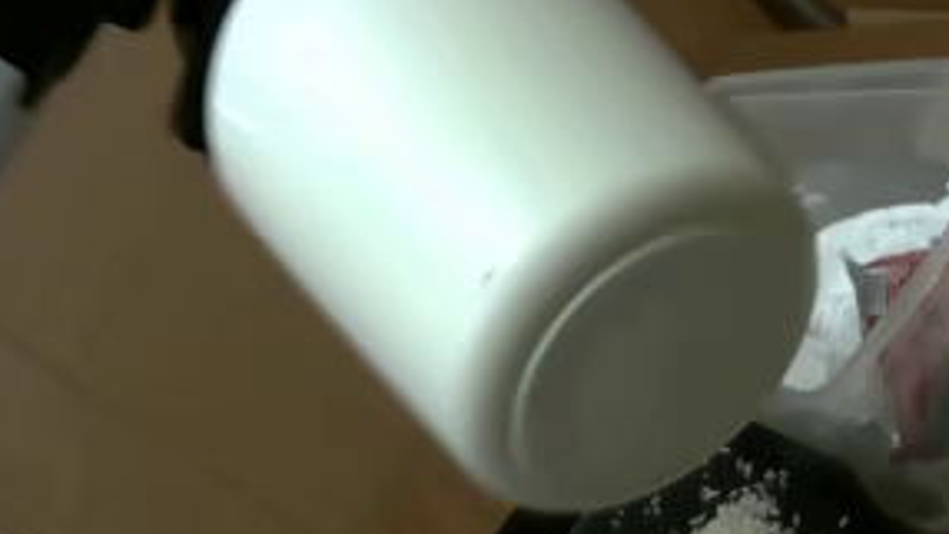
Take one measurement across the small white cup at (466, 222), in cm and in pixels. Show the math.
Physical size ~ 5.9 cm
Endpoints: (346, 332), (663, 45)
Size in pixels = sqrt((663 - 346)**2 + (332 - 45)**2) = 428 px
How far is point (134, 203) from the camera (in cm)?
90.5
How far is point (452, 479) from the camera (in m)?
0.92
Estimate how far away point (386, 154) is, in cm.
14.3
